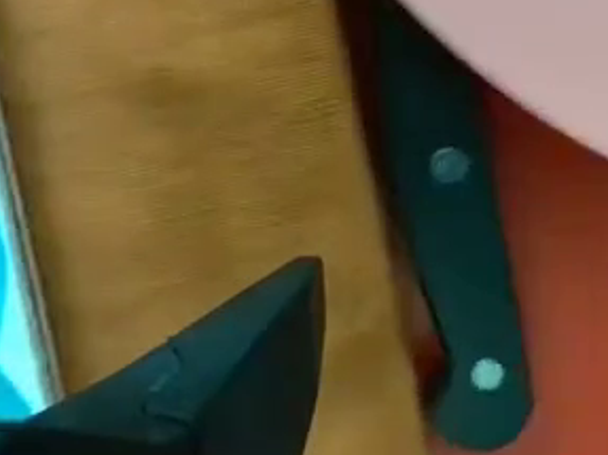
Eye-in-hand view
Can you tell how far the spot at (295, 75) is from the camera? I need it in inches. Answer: 4.4
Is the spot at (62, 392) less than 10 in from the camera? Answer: yes
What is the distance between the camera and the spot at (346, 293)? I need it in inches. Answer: 4.8
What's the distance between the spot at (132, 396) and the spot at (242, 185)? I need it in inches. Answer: 2.1
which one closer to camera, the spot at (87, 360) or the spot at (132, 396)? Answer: spot at (132, 396)
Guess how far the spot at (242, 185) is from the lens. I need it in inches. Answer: 4.6
